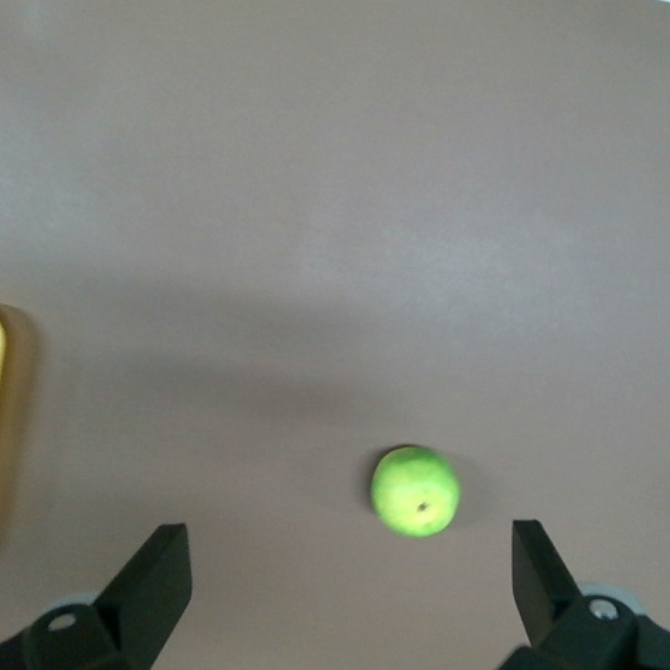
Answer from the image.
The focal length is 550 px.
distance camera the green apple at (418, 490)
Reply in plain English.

The camera sees the green apple at (418, 490) at a depth of 469 mm.

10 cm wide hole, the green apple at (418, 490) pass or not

Yes.

